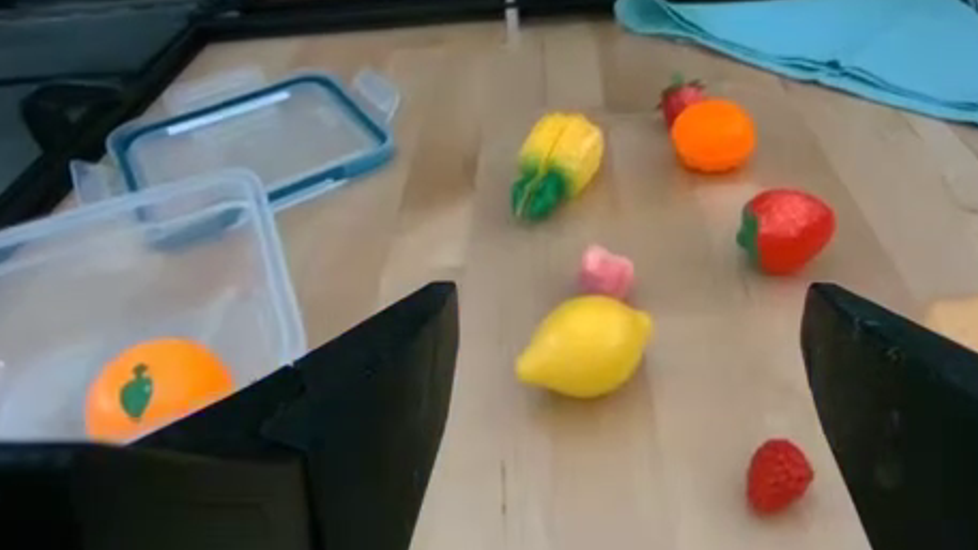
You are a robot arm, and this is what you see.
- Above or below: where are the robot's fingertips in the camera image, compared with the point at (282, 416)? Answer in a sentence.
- The robot's fingertips appear above the point at (282, 416) in the camera image.
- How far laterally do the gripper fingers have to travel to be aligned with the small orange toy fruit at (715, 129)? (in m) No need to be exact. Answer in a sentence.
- The TCP must translate sideways to align with the small orange toy fruit at (715, 129), by 0.08 m to the right.
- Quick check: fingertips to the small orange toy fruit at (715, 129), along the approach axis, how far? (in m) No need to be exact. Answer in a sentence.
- For the fingertips to be even with the small orange toy fruit at (715, 129), the arm must advance 0.33 m.
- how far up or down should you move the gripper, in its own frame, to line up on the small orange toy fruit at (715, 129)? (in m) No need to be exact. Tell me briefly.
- Move 0.06 m down.
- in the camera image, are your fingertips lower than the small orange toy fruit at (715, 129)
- Yes.
